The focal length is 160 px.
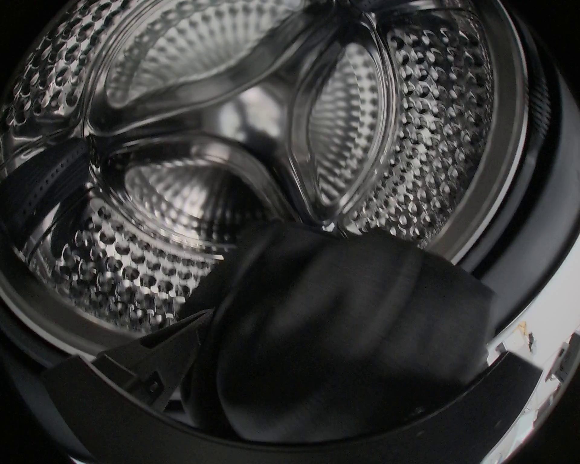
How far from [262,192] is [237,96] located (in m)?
0.131

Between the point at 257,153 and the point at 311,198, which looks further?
the point at 311,198

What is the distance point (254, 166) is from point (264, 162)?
15 mm

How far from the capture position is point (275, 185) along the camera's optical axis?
0.749 feet

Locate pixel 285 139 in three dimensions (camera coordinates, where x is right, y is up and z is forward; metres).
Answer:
(-0.006, 0.120, 0.186)

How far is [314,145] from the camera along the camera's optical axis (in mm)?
206

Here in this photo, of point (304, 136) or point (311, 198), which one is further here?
point (311, 198)

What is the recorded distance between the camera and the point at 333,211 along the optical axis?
0.324 m

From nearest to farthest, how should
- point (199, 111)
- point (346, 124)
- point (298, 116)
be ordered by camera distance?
point (199, 111) → point (298, 116) → point (346, 124)

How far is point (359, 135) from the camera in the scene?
24.9 cm

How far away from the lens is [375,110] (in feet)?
0.694

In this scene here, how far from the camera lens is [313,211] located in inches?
11.60

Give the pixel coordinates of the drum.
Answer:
(181, 199)

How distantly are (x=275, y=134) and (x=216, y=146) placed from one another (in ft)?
0.247

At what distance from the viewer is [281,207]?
25.9 cm

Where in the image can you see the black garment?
(350, 338)

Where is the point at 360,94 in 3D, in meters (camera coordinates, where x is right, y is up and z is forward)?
(0.117, 0.228, 0.194)

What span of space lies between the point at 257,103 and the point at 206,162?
96mm

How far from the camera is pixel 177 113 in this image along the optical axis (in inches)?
5.05
